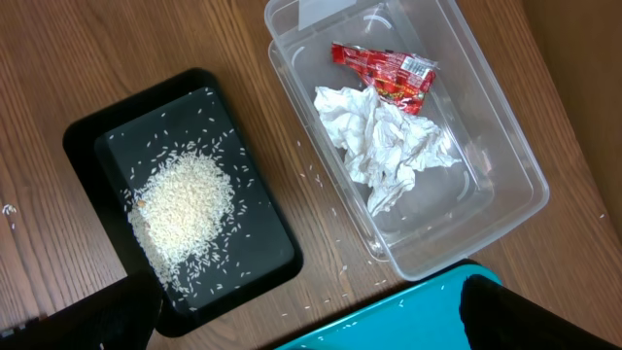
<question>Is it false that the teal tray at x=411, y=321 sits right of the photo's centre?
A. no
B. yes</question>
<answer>A.</answer>
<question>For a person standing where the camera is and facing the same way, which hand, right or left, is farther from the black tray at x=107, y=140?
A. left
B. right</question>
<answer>B.</answer>
